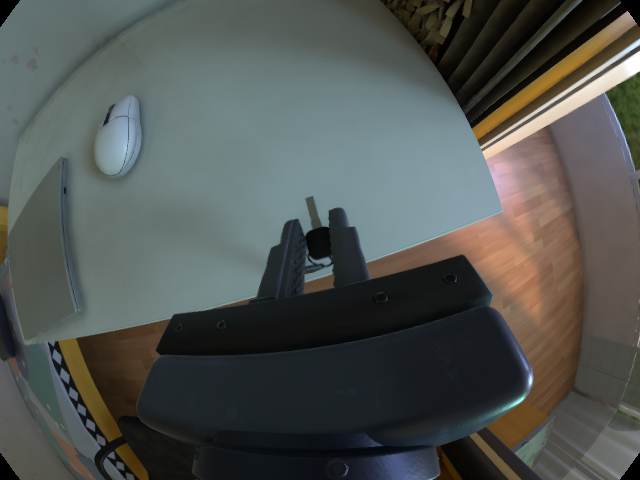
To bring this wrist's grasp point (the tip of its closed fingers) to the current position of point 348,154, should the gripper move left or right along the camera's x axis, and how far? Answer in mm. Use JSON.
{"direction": "right", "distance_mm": 29}

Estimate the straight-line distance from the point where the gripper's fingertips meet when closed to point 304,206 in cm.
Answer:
5.3

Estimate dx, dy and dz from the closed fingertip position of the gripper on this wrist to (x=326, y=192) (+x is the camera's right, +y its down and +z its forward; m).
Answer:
(0.008, -0.033, 0.049)

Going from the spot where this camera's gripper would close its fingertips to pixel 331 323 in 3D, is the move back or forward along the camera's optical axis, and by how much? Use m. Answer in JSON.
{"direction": "back", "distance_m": 0.098}

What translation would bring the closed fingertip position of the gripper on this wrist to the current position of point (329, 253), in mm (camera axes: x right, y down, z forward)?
(8, 18, -4)

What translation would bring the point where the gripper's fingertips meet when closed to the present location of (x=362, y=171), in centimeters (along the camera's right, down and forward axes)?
(4.1, -5.5, 5.1)

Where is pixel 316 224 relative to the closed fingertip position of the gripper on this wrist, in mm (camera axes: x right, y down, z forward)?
(-1, -2, 2)

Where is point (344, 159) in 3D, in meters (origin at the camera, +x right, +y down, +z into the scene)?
(0.023, -0.075, 0.207)

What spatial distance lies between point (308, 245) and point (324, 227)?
0.053 feet

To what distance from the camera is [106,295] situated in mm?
193

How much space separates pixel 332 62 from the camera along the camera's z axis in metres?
0.21

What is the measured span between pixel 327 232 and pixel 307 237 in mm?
14

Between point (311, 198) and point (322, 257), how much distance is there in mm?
43

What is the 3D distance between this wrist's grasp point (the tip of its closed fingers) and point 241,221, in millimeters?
83

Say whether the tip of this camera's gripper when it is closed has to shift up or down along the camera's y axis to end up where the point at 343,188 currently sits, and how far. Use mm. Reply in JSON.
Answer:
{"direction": "up", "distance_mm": 37}

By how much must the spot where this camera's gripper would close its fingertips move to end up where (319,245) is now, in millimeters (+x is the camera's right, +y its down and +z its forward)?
(1, 13, -2)

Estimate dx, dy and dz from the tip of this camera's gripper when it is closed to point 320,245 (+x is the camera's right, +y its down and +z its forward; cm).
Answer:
(0.2, 1.3, -0.2)

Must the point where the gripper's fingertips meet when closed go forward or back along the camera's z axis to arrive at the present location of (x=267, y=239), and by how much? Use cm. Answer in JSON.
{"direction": "forward", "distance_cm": 4.5}

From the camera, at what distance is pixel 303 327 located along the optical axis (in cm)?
5.9

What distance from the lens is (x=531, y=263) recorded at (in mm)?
974
